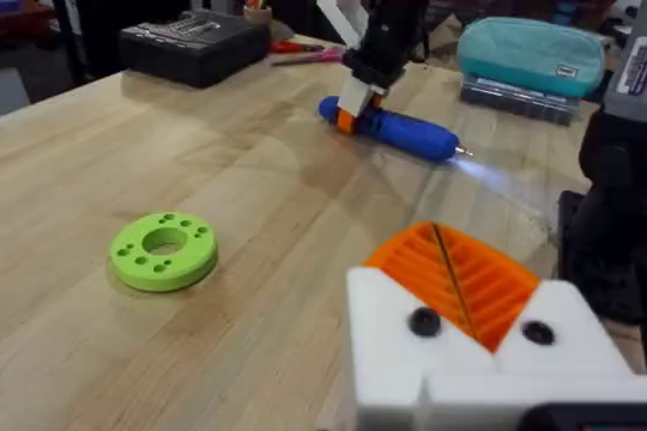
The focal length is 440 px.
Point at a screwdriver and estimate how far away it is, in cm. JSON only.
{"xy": [415, 135], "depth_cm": 58.1}
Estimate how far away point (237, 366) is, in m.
0.318
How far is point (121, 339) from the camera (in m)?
0.327
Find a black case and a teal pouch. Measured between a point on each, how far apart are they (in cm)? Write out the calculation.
Black case: pixel (193, 49), depth ~ 67.3 cm
Teal pouch: pixel (539, 55), depth ~ 74.8 cm
Difference across the image ~ 57.1 cm
Depth difference = 74.8 - 67.3 = 7.5 cm
Total distance = sqrt(difference across the image**2 + depth difference**2) = sqrt(57.1**2 + 7.5**2) = 57.6 cm
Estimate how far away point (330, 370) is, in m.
0.323
